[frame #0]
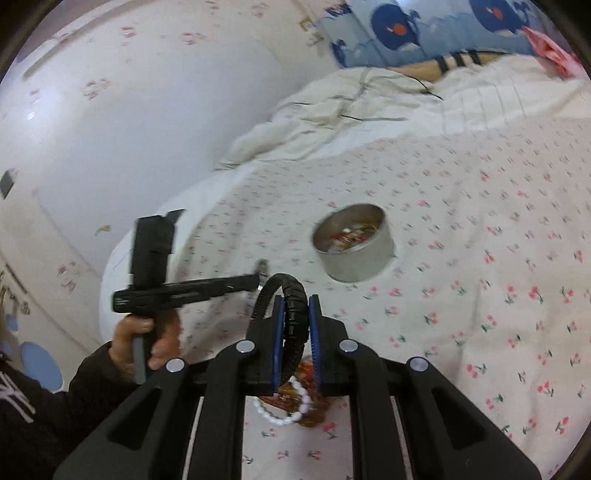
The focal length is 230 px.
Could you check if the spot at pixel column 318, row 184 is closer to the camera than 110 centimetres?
yes

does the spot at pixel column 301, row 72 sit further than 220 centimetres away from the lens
no

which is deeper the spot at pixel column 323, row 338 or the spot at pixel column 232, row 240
spot at pixel column 232, row 240

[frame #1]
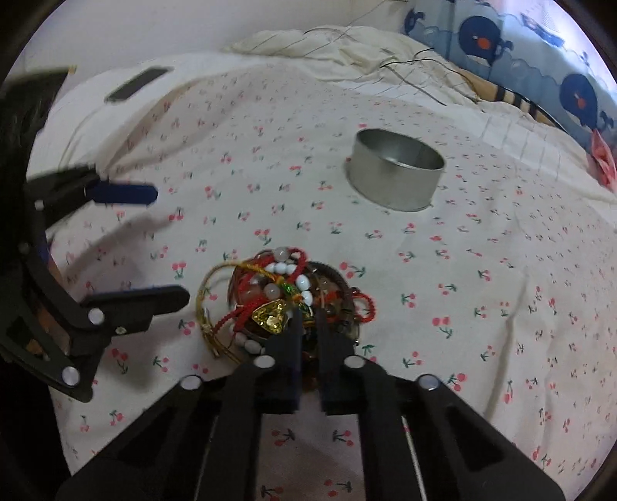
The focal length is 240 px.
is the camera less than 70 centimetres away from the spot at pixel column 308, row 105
yes

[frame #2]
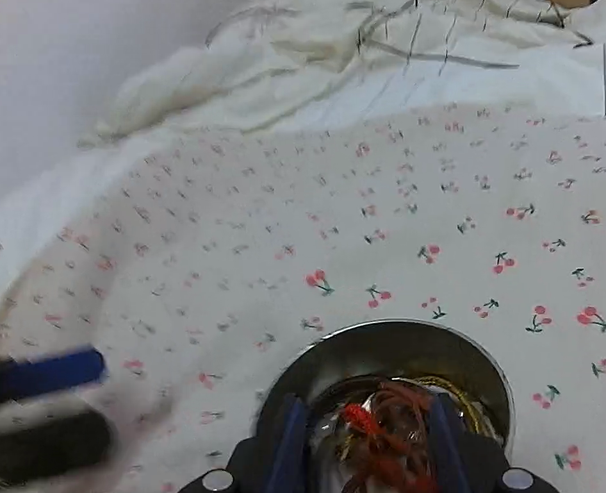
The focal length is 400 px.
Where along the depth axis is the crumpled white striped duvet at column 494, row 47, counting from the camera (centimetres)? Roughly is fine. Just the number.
47

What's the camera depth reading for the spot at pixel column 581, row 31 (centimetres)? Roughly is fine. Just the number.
44

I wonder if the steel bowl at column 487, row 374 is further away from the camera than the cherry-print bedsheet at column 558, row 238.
no

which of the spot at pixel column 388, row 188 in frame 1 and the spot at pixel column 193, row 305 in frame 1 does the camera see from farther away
spot at pixel column 388, row 188 in frame 1

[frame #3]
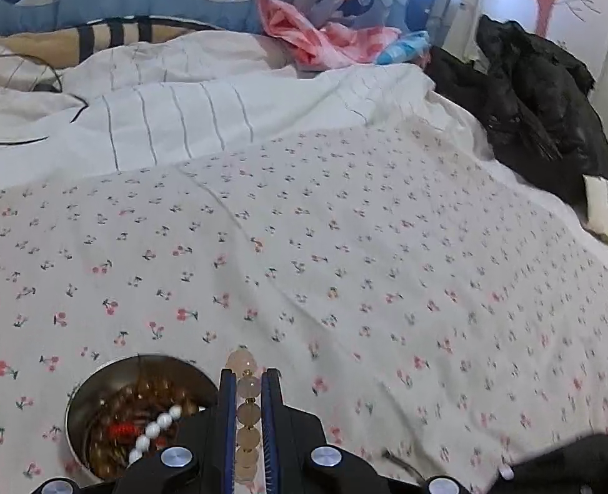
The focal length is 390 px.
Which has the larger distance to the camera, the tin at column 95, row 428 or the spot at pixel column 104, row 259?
spot at pixel column 104, row 259

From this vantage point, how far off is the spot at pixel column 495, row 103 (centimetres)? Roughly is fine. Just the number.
81

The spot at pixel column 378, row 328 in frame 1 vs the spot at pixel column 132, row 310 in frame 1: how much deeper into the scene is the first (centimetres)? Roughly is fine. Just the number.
7

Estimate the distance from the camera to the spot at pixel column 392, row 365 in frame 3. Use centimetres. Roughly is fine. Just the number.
31

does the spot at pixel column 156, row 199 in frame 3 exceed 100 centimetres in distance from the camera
no

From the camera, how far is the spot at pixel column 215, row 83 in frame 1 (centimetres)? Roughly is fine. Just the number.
33

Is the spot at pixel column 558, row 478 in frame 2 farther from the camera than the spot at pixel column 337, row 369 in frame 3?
no

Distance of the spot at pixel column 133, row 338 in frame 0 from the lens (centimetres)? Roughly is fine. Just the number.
20

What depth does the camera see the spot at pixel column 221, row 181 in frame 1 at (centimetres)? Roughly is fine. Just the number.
24

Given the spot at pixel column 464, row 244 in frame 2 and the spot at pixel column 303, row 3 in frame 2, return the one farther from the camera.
spot at pixel column 303, row 3 in frame 2

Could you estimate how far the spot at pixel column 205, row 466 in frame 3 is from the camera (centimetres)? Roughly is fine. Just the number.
7

